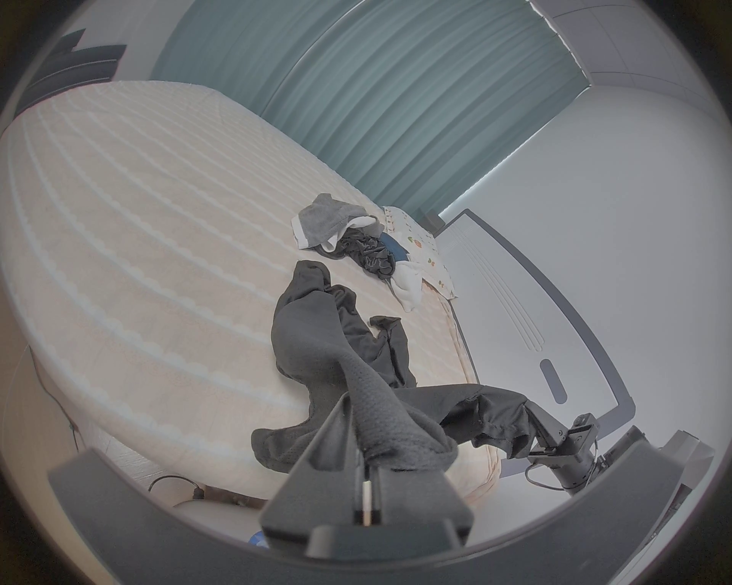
- From the camera's point of view, is the spot at pixel <426, 247> or the spot at pixel <437, 211> farther away?
[1] the spot at pixel <426, 247>
[2] the spot at pixel <437, 211>
- 2
- How far is the spot at pixel <397, 210> from where the picture was taken?
[1] 214.5 cm
[2] 72.8 cm
[3] 368.4 cm
[4] 124.9 cm
- 4
- How far from the camera would you say the spot at pixel <392, 274> is?
[1] 61.6 cm
[2] 241.9 cm
[3] 122.0 cm
[4] 479.6 cm
- 1
- Is the spot at pixel <258, 316> located more distant from the camera compared to the spot at pixel <236, 152>?
[1] No
[2] Yes
- 1
- How far are the spot at pixel <443, 203> and the spot at pixel <258, 316> from each other?
[1] 117.4 cm
[2] 180.3 cm
- 2
- Say whether the spot at pixel <443, 203> is located less than 88 cm from the camera that shot this.
[1] No
[2] Yes
- 1
